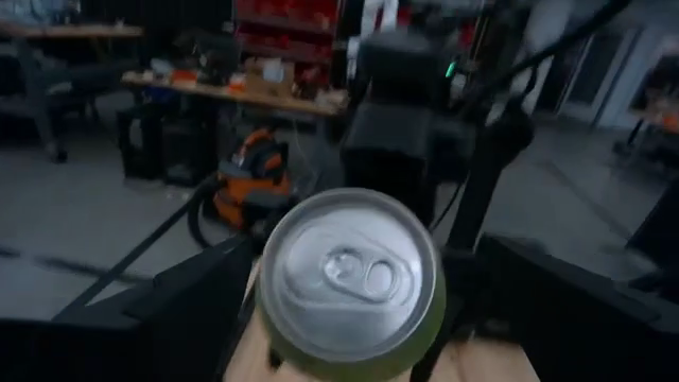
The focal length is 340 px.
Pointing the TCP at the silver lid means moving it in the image down.
